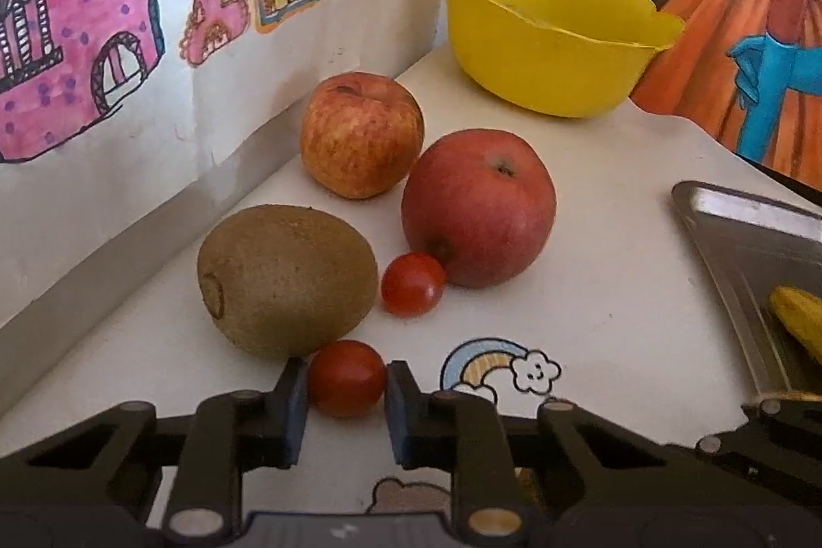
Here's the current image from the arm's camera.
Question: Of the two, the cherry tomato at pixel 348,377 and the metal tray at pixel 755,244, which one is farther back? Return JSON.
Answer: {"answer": "metal tray"}

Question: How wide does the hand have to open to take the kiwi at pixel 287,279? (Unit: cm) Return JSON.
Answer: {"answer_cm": 5.9}

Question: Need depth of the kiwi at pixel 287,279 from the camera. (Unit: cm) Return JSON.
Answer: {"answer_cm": 15.5}

